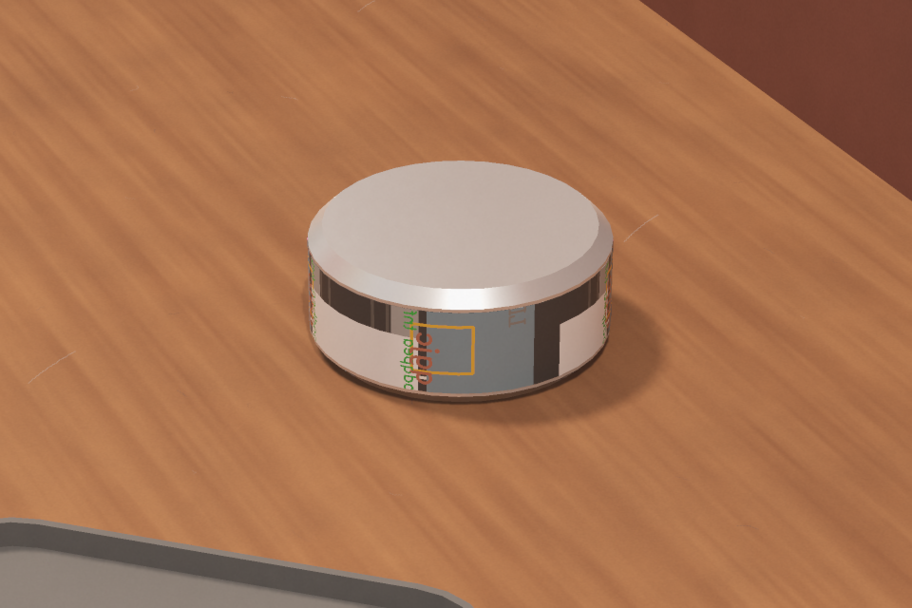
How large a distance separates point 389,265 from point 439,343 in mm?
26

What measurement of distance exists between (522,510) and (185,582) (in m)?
0.092

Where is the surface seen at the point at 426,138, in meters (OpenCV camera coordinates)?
(-0.009, -0.053, 1.018)

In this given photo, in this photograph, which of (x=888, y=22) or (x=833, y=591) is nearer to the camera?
(x=833, y=591)

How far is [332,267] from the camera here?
875 millimetres

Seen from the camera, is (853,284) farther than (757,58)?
No

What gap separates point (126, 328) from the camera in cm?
91.1

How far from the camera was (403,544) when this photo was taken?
0.814 metres

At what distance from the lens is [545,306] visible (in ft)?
2.837

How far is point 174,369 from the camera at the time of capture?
2.924 feet

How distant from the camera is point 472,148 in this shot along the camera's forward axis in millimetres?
1012

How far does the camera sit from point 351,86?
1.051 m

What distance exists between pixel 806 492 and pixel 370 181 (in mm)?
162

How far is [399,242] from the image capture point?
882 mm

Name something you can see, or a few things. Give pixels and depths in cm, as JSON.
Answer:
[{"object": "can", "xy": [460, 280], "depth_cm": 86.3}]

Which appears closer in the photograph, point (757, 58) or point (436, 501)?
point (436, 501)

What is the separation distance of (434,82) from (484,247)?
18.5 cm

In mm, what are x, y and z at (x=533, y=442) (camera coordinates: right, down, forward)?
(21, 37, 858)
